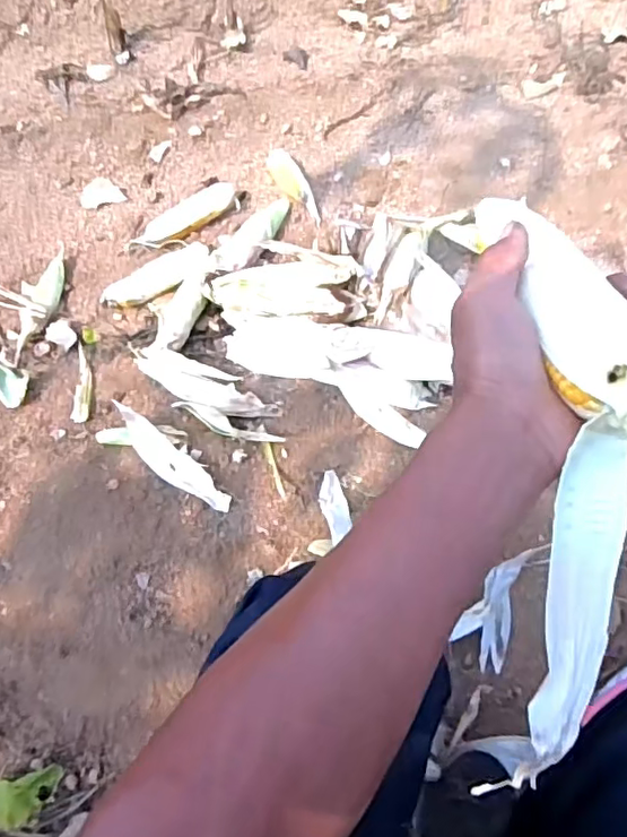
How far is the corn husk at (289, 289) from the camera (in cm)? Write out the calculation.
Endpoints: (208, 289), (348, 293)
True size ~ 21.8 cm
Apparent size = sqrt((348 - 208)**2 + (293 - 289)**2) = 140 px
Focal length ~ 630 px
Distance = focal length * true size / apparent size = 630 * 21.8 / 140 = 98.1 cm
